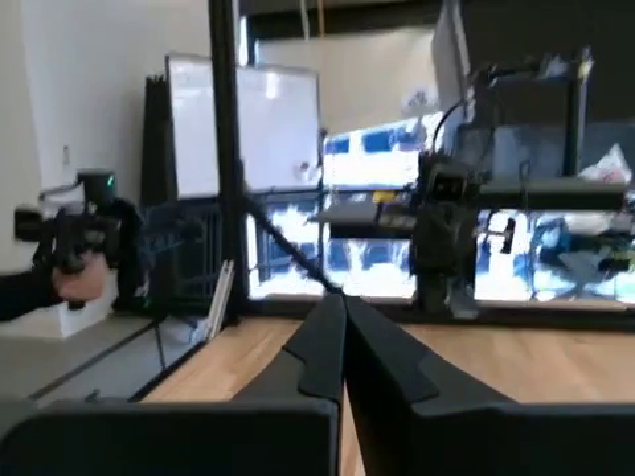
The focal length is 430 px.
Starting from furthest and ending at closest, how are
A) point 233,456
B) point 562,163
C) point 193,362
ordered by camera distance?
point 562,163 → point 193,362 → point 233,456

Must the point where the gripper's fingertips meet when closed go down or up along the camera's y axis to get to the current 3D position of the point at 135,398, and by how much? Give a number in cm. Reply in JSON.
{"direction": "down", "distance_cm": 17.9}

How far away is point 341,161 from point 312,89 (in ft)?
2.017

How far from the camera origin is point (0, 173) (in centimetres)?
252.4

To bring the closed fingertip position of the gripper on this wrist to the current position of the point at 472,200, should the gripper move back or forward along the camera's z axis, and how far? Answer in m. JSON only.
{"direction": "forward", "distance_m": 0.501}

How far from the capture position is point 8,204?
2553 millimetres

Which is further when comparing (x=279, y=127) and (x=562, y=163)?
(x=279, y=127)

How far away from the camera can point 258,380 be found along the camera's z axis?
0.065 metres

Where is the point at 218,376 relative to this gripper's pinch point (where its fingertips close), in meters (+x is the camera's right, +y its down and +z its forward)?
(-0.141, 0.168, 0.465)

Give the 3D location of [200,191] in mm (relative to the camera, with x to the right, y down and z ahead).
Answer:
(-815, -326, 2948)

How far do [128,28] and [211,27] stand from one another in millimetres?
2847

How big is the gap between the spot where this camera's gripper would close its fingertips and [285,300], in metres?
0.733

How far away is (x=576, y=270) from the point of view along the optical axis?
2.854 meters

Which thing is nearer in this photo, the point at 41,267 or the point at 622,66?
the point at 41,267

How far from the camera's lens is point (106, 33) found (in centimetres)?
287.8

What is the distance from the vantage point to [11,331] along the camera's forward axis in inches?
108.44

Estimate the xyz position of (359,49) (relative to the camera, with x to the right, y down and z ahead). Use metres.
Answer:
(0.323, -1.480, 3.365)

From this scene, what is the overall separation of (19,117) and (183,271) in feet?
4.441

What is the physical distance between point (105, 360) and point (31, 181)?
1169mm

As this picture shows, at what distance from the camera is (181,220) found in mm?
1049

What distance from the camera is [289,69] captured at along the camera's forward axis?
129.45 inches

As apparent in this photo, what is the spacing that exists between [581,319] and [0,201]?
303.8 cm

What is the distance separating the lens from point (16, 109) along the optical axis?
244.8 cm

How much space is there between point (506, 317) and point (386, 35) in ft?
10.268

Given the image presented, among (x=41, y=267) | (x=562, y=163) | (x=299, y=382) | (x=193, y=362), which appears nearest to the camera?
(x=299, y=382)

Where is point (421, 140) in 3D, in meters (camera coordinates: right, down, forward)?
(0.823, -0.775, 3.435)
